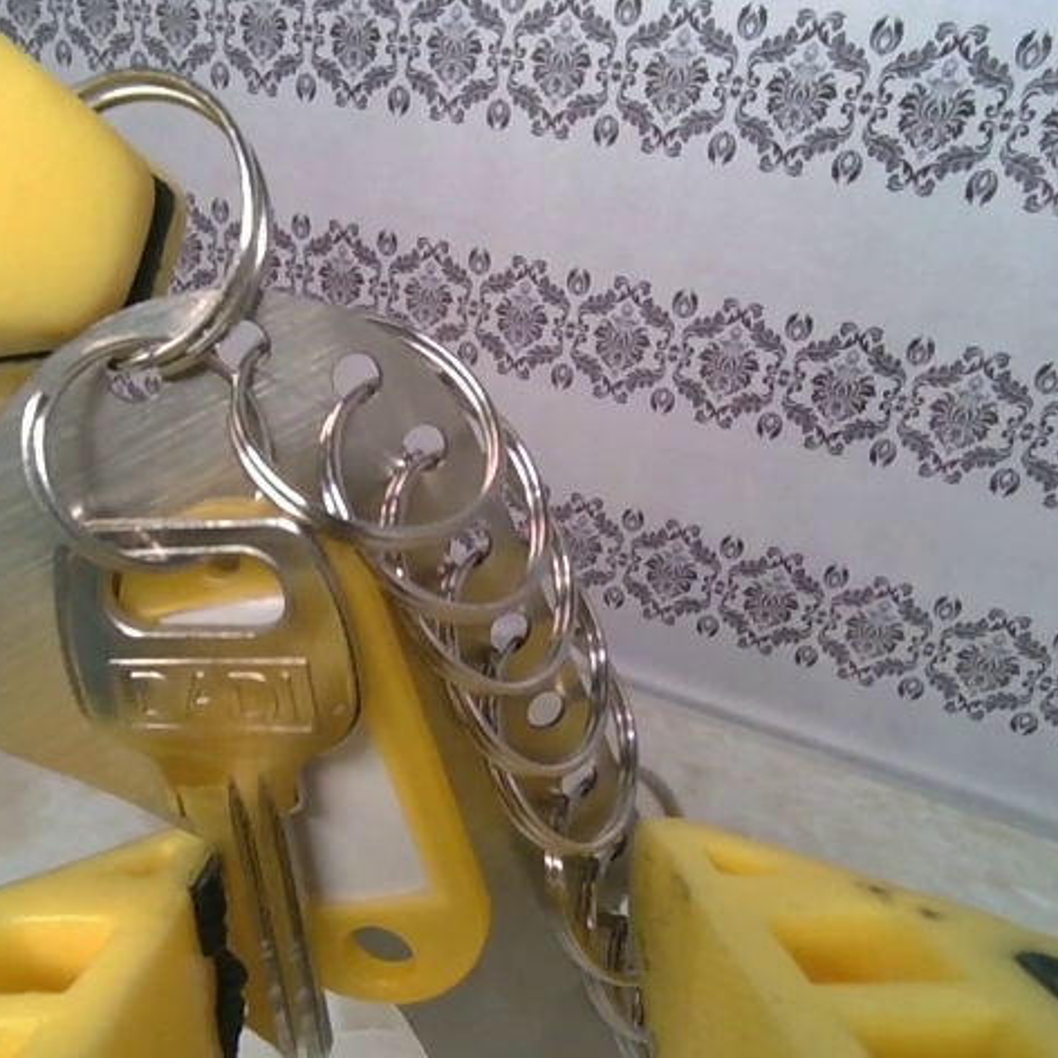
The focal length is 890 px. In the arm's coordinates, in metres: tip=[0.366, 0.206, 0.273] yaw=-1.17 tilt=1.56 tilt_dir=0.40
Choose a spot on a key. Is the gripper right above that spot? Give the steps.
Key: pixel (229, 704)
Where the gripper would land: (443, 862)
Gap right in the image: about -0.021 m
Gap up in the image: about -0.004 m
Image right, in the arm's axes = (cos(yaw), sin(yaw)) = (cos(-1.17), sin(-1.17)) = (0.390, -0.921)
Image up, in the arm's axes = (-sin(yaw), cos(yaw)) = (0.921, 0.390)
Move = gap right * image right + gap up * image up = -0.021 * (0.390, -0.921) + (-0.004) * (0.921, 0.390) = (-0.012, 0.018) m
Goal = tip + move = (0.366, 0.206) + (-0.012, 0.018) = (0.354, 0.224) m
Length of the move = sqrt((-0.012)^2 + 0.018^2) = 0.022 m
Lined up (within 0.02 m)? 0.022 >= 0.02, so no
